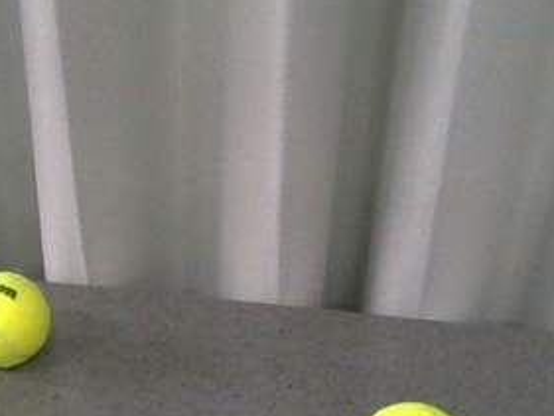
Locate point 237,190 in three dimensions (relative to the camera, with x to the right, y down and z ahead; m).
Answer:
(-0.032, -0.014, 0.638)

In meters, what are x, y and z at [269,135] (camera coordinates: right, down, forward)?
(-0.007, -0.053, 0.595)

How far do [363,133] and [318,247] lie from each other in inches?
3.95

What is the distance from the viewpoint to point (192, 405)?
539 mm

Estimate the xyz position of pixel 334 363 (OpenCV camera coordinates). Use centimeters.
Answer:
(4.3, 11.9, 59.8)

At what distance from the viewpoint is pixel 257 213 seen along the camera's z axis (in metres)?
0.633

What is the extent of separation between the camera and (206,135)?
0.639 meters

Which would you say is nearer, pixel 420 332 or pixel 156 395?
pixel 156 395

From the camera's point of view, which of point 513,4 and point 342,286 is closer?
point 513,4

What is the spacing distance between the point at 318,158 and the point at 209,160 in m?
0.092

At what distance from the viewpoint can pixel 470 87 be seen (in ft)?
1.873

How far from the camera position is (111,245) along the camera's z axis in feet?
2.174

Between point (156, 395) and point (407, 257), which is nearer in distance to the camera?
point (156, 395)

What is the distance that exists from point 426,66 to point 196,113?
182mm

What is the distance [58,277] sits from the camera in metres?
0.681

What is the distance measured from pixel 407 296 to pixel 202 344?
0.177 meters

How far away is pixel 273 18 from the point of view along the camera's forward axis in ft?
1.819

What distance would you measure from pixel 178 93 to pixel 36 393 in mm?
258

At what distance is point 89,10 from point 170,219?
7.71 inches

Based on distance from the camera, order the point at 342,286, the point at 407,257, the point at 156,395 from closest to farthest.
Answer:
1. the point at 156,395
2. the point at 407,257
3. the point at 342,286

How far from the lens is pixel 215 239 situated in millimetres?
675

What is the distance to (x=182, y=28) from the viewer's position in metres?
0.609

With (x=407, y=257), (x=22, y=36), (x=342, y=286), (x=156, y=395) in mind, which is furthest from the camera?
(x=342, y=286)
